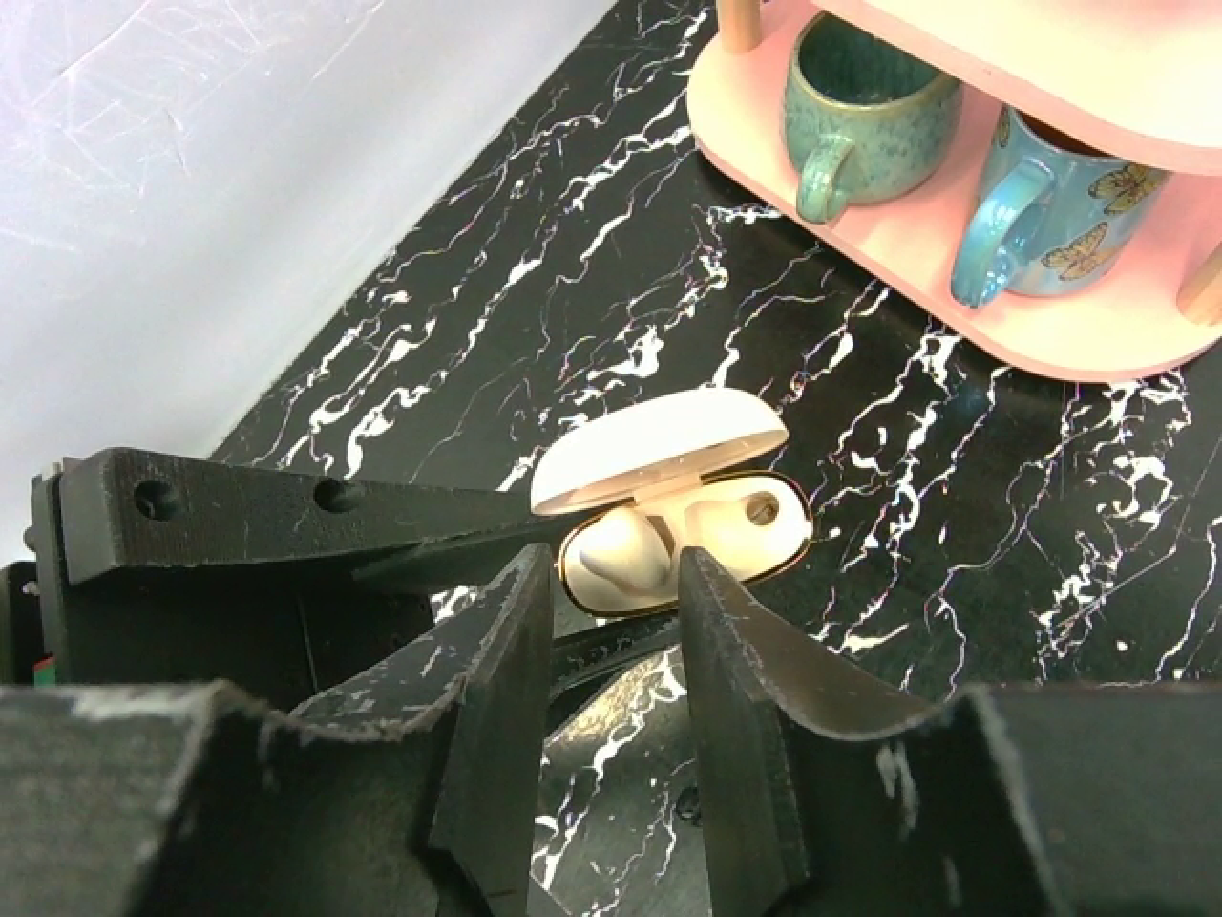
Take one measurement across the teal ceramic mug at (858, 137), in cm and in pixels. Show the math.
True span ≈ 9.8 cm
Endpoints: (786, 101), (931, 174)
Span in pixels = √((931 − 786)² + (174 − 101)²) = 162 px
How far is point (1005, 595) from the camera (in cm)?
40.8
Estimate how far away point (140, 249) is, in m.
0.494
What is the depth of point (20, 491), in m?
0.520
